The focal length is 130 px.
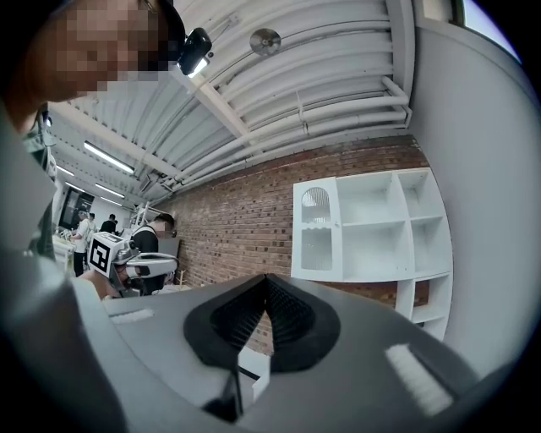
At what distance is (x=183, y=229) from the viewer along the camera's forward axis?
6.869 feet

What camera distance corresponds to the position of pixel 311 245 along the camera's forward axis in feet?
2.505

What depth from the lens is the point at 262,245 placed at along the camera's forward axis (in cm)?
124.0

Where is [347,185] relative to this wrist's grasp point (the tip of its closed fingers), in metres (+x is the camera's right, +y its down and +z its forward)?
(0.566, -0.256, 0.711)

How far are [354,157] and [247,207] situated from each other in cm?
125.0

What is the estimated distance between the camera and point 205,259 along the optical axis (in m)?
1.580

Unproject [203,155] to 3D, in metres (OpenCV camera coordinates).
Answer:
(-1.132, -1.015, 1.951)

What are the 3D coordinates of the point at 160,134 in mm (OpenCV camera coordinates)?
(-1688, -1229, 1433)

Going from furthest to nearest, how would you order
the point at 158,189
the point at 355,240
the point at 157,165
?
the point at 158,189, the point at 157,165, the point at 355,240

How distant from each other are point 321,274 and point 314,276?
0.138ft

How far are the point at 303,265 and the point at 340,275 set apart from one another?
0.216 metres

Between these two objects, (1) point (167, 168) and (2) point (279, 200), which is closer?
(2) point (279, 200)

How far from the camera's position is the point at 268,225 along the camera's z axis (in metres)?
1.278

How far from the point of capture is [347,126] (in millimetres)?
905

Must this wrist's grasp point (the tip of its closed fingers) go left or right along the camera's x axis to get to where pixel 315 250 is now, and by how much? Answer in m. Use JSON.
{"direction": "right", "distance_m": 0.294}

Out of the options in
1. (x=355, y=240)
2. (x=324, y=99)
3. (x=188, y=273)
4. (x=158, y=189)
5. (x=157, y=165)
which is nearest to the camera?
(x=355, y=240)

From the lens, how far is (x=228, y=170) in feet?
6.051

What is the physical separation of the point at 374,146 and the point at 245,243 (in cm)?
164.8

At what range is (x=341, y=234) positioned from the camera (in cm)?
66.6

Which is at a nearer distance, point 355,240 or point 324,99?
point 355,240

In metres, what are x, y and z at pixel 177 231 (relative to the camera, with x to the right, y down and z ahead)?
(-1.785, 0.336, 2.190)

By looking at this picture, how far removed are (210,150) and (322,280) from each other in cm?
223.3

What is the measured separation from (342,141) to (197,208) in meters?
2.297

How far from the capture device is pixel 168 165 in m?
2.140

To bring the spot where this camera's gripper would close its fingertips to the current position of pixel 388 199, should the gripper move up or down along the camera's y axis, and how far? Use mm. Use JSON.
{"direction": "up", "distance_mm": 160}

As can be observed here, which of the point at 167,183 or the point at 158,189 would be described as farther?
the point at 158,189

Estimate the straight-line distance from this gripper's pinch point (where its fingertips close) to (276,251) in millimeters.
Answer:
1089
